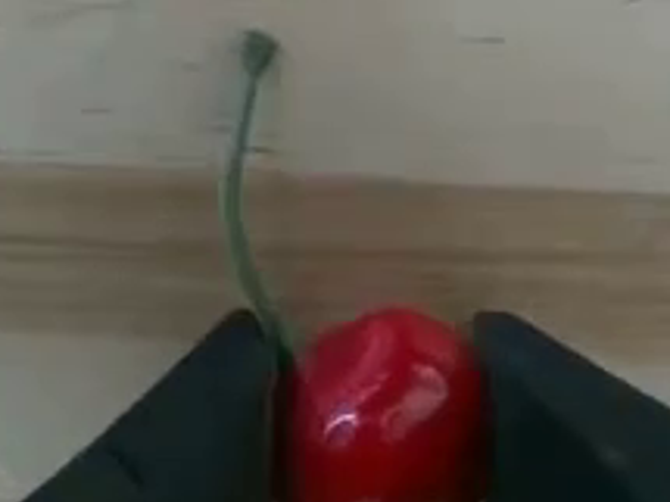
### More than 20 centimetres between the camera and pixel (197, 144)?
no

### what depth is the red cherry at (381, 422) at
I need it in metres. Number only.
0.096

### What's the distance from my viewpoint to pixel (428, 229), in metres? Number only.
0.109

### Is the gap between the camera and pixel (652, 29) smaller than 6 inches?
yes

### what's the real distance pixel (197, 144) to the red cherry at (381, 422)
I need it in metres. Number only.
0.034

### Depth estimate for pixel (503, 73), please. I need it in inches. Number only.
4.1

